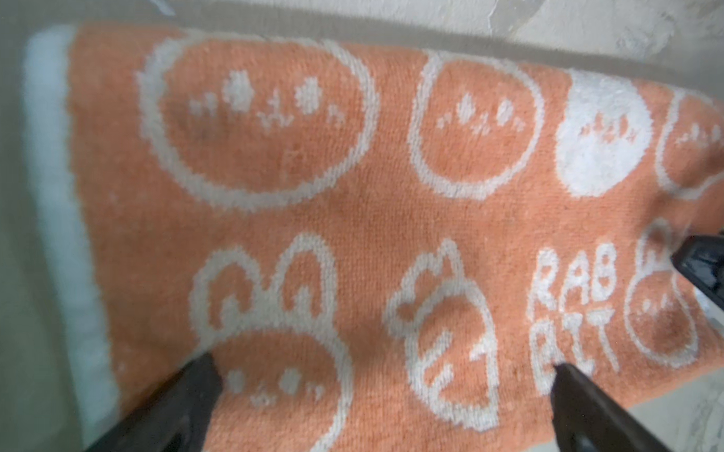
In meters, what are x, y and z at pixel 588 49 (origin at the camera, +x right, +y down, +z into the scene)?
(0.099, -0.072, 0.139)

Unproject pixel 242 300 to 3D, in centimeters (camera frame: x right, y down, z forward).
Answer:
(-3.1, 1.7, 9.6)

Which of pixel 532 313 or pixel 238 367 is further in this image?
pixel 532 313

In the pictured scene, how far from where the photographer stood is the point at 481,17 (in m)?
0.118

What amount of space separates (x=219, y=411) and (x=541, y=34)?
163 mm

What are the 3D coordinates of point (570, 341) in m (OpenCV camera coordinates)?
(0.087, 0.044, 0.146)

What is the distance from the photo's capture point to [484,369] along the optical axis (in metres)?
0.129

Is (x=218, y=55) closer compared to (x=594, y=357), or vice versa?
(x=218, y=55)

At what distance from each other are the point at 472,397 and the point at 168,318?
9.9 centimetres

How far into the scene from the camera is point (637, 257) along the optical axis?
154 millimetres

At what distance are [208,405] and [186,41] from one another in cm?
8.5

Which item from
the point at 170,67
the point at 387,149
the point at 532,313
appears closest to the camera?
the point at 170,67

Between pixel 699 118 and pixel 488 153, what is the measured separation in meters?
0.112

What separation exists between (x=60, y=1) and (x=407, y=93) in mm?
83

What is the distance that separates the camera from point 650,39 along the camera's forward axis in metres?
0.153

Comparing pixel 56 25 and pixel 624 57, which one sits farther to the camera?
pixel 624 57

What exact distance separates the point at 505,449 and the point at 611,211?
0.097m

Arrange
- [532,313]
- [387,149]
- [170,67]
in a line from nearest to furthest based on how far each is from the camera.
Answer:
1. [170,67]
2. [387,149]
3. [532,313]

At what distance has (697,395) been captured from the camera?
22.3cm

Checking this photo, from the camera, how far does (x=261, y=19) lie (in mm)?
93

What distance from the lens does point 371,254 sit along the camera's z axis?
10.6 centimetres

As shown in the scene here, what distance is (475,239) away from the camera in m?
0.119

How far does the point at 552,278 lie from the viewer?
138mm
